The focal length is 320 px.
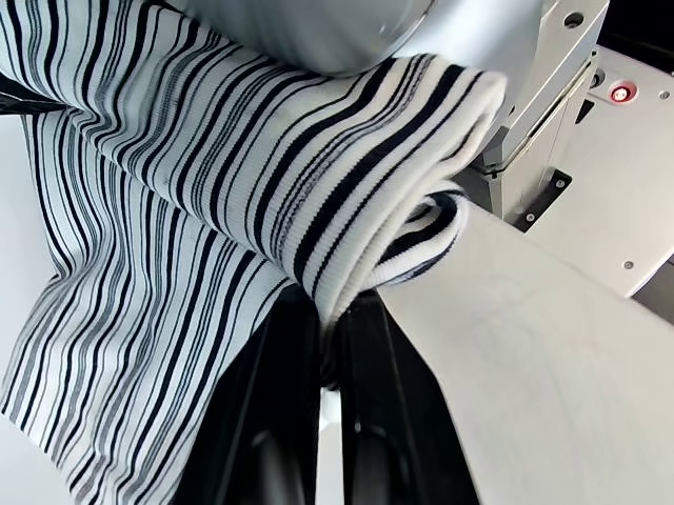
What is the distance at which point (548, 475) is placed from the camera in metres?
0.096

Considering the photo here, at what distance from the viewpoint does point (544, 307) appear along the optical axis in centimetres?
9.8

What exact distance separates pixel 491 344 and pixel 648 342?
40mm

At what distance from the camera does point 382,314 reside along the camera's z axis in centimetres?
6.7

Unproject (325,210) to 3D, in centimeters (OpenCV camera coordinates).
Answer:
(-0.3, -1.3, 7.2)

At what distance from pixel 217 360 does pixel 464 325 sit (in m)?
0.093

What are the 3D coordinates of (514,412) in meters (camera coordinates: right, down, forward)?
(0.055, 0.045, 0.101)

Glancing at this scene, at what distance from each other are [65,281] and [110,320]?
46mm

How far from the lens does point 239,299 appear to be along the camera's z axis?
119 millimetres

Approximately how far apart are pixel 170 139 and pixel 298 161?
0.165 ft

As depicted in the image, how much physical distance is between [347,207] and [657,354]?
9.6 centimetres

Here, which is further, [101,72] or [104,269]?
[104,269]

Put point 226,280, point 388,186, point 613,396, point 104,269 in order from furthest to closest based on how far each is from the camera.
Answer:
1. point 104,269
2. point 226,280
3. point 613,396
4. point 388,186

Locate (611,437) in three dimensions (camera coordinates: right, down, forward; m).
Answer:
(0.078, 0.048, 0.090)

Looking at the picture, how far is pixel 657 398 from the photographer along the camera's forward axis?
0.087 m

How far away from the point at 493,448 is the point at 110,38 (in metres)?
0.176

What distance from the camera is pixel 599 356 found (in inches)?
3.67

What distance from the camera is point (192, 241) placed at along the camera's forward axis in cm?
13.0

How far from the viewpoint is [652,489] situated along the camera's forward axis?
85 mm

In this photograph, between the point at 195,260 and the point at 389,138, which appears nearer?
the point at 389,138

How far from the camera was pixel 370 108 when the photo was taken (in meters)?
0.076

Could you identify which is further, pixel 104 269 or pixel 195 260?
pixel 104 269

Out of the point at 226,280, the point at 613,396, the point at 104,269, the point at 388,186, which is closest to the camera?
the point at 388,186
